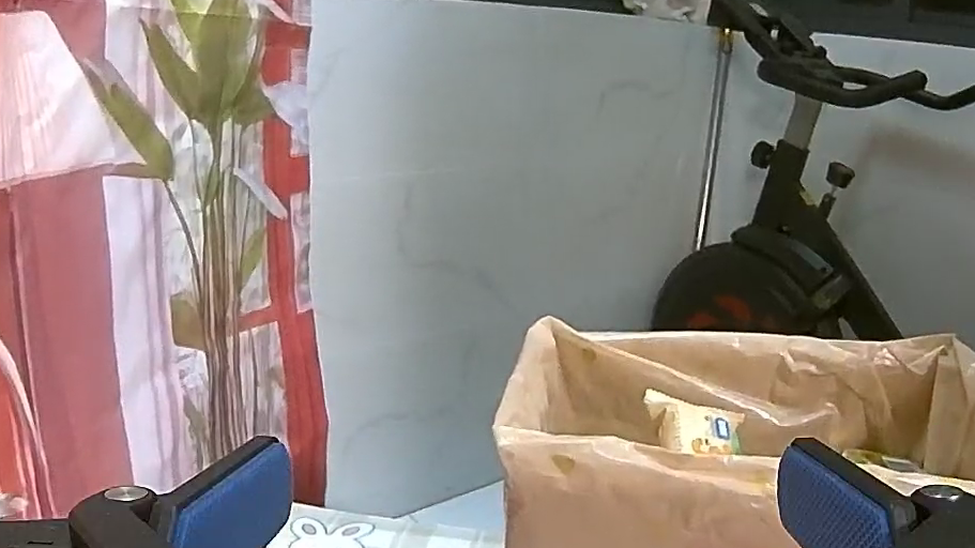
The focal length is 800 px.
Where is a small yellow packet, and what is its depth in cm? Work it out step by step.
Position in the image: (686, 425)
Edges: (652, 416), (737, 439)
Apparent size = sqrt((737 - 652)^2 + (439 - 416)^2) = 88 px
Real size ≈ 5.0 cm
Distance from the camera = focal length * real size / apparent size = 800 * 5.0 / 88 = 45.5 cm
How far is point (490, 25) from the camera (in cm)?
142.7
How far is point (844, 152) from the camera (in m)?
1.649
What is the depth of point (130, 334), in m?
0.619
